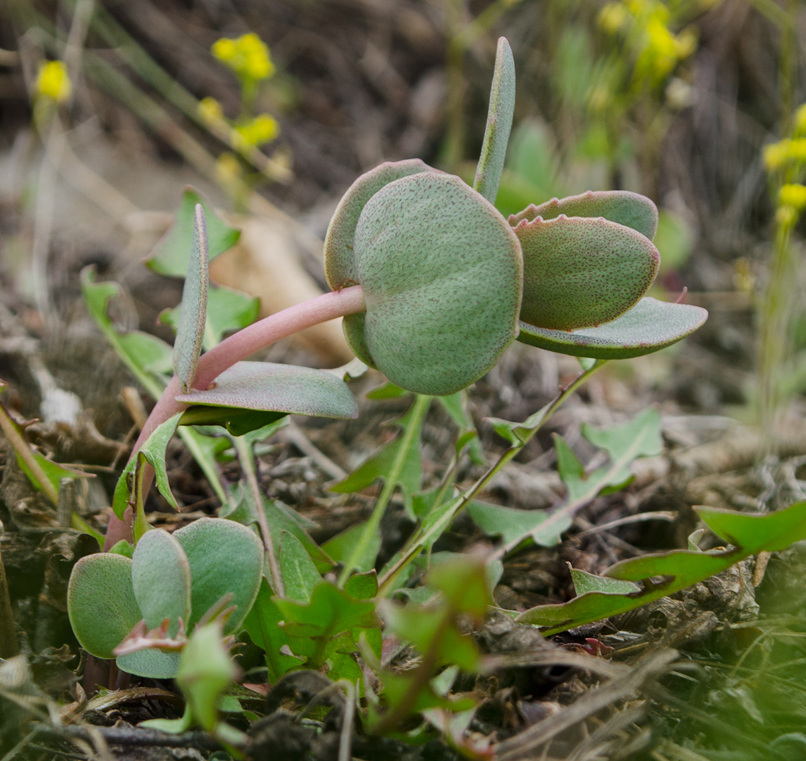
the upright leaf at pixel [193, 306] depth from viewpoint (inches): 8.0
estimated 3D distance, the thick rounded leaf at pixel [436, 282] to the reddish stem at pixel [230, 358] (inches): 1.8
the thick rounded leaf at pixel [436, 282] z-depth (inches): 7.7
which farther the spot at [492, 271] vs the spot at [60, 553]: spot at [60, 553]
